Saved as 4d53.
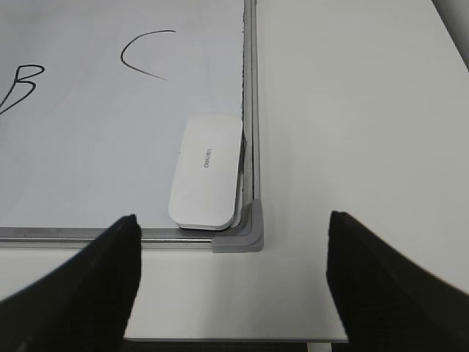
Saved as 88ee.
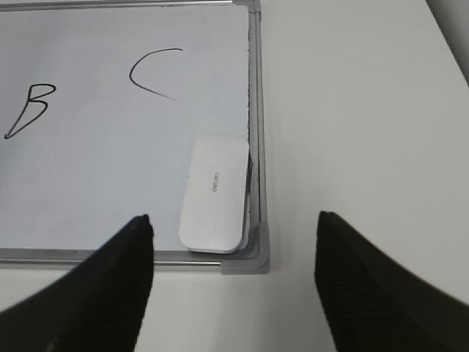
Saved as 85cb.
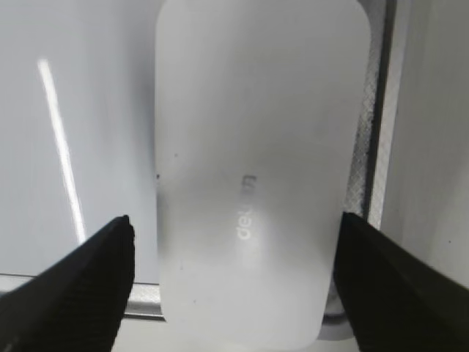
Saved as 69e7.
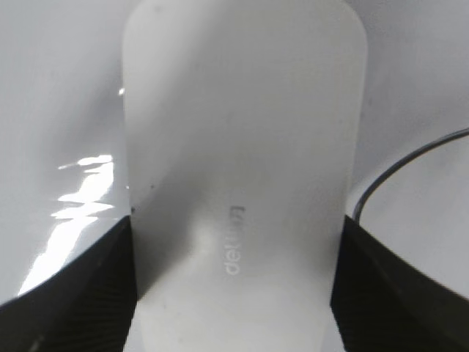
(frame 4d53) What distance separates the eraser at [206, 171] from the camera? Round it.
Around 34 cm
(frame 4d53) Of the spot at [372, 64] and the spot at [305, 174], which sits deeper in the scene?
The spot at [372, 64]
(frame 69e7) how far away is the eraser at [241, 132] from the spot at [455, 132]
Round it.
Around 10 cm
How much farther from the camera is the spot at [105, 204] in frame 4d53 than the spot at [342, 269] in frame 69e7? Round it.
26 cm
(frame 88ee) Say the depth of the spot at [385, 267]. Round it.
Around 8 cm
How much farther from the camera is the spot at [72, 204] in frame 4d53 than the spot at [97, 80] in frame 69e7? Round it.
23 cm
